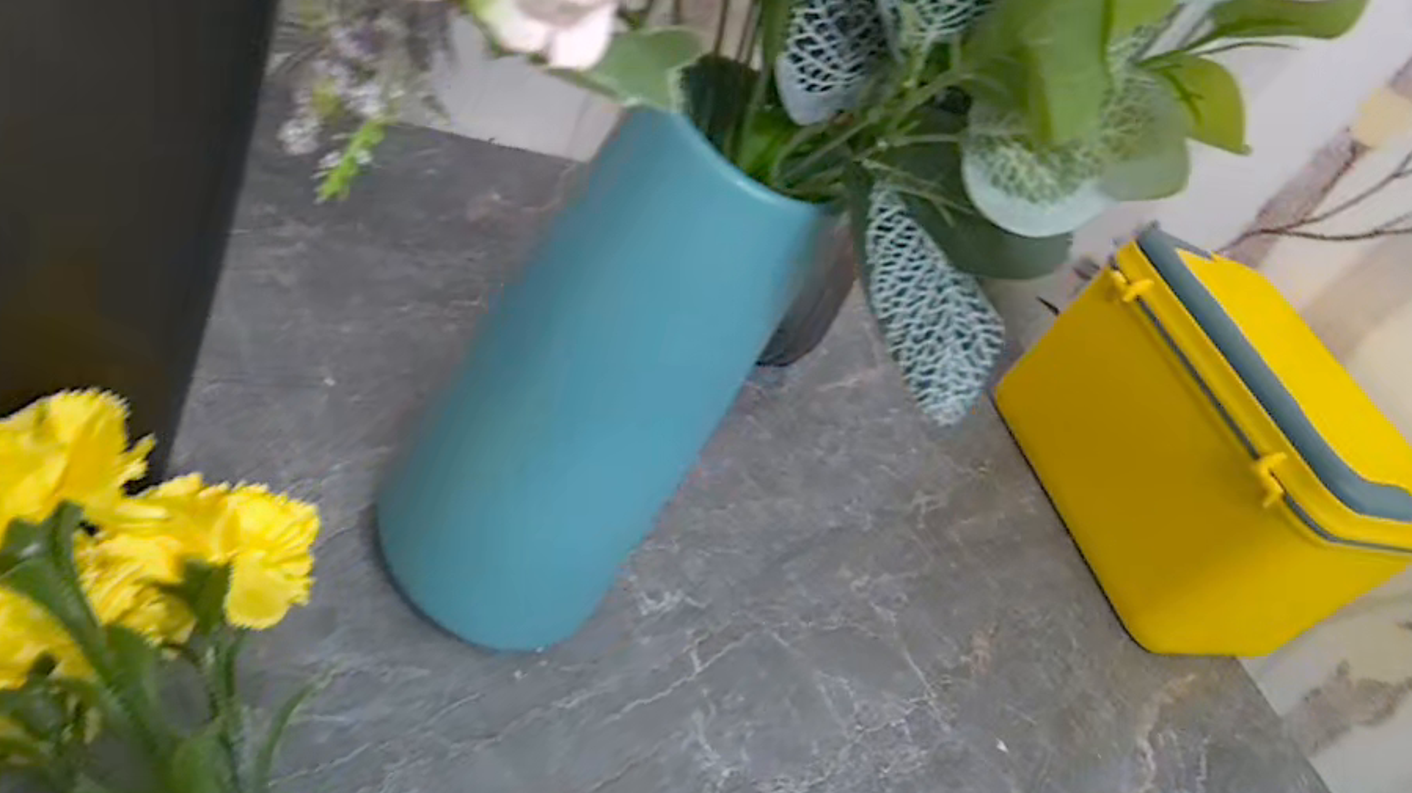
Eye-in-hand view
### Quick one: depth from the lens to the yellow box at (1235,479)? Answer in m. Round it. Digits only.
0.60

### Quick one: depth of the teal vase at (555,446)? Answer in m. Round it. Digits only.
0.34

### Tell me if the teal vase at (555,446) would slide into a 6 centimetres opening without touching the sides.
No

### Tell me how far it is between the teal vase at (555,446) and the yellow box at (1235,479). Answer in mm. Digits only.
447

